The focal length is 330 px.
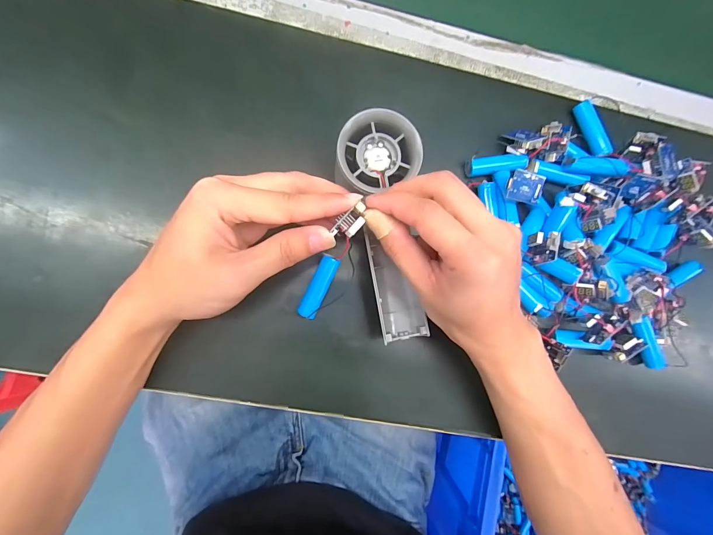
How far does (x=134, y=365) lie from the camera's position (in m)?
0.206

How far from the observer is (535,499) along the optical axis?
252mm

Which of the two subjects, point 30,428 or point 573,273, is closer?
point 30,428

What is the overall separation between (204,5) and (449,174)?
249mm

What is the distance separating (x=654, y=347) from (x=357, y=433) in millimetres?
328

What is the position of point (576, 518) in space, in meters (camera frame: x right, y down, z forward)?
(0.156, 0.178, 0.234)

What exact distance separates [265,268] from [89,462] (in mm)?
186

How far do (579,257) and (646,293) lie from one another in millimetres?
74

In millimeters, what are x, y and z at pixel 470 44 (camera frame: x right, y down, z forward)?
(101, -197, 293)

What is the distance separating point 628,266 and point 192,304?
0.334 meters

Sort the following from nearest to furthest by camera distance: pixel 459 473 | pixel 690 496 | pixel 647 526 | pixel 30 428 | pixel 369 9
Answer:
1. pixel 30 428
2. pixel 369 9
3. pixel 459 473
4. pixel 690 496
5. pixel 647 526

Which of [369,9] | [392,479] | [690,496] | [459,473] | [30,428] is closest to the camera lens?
[30,428]

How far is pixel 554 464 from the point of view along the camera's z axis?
0.229m

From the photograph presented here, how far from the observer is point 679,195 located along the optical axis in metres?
0.274

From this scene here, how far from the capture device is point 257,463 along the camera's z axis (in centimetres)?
41.5

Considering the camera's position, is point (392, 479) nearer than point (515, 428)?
No

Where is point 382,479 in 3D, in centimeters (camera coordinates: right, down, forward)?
(3.2, 26.6, 41.6)

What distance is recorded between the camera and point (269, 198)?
18.5cm

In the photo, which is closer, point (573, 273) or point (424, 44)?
point (573, 273)

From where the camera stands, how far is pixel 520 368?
21.8cm

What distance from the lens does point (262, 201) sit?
18.4 cm

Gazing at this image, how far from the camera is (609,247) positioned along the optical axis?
0.928 ft

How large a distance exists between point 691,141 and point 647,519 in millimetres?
810
